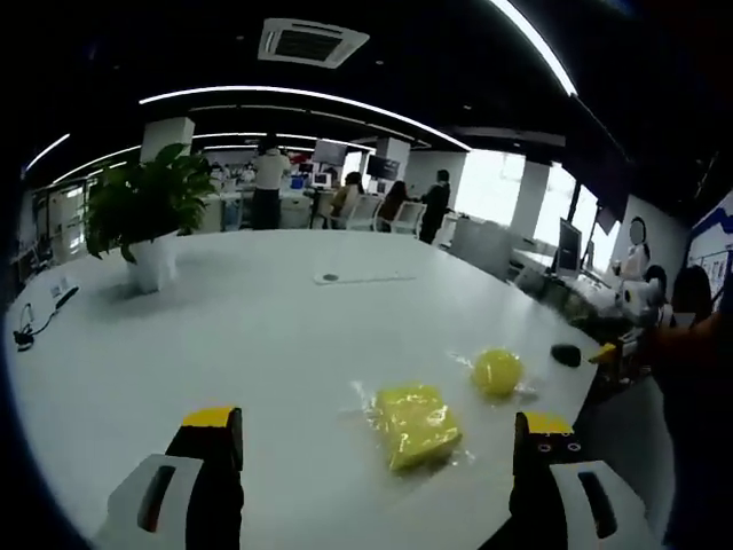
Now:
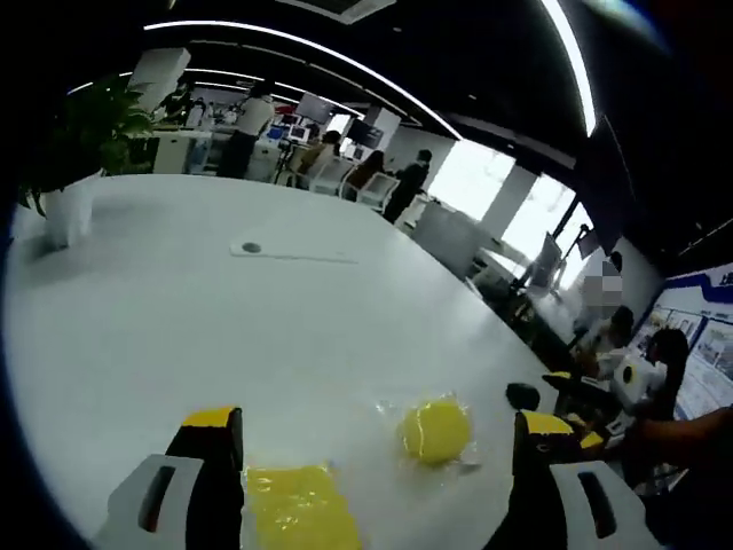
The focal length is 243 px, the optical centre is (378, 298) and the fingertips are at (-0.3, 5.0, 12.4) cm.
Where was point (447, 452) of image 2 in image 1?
[509, 381]
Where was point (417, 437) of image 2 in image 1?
[485, 373]
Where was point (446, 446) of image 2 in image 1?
[507, 375]
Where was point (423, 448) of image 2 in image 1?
[491, 379]
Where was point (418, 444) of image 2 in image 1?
[486, 377]
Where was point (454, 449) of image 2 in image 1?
[514, 379]
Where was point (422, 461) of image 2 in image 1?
[492, 391]
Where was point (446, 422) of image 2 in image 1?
[504, 360]
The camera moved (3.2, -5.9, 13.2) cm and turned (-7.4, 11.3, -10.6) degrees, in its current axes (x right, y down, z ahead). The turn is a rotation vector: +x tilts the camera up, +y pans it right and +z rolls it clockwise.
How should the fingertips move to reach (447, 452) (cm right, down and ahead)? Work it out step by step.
Match in image 1: (509, 381)
Lens distortion: too large to triangulate
Depth ~ 21.3 cm
Right of the camera ~ 7.2 cm
Down from the camera ~ 16.2 cm
Offset = (right, down, depth) - fingertips = (7.2, 16.2, 21.3) - (-0.3, 5.0, 12.4) = (7.5, 11.2, 8.9) cm
Would the fingertips close on that exact spot? no
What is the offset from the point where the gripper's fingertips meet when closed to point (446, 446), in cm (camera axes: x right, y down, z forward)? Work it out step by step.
Match in image 1: (507, 375)
Lens distortion: too large to triangulate
Depth ~ 21.7 cm
Right of the camera ~ 7.1 cm
Down from the camera ~ 15.7 cm
Offset = (right, down, depth) - fingertips = (7.1, 15.7, 21.7) - (-0.3, 5.0, 12.4) = (7.4, 10.7, 9.3) cm
Would the fingertips close on that exact spot? no
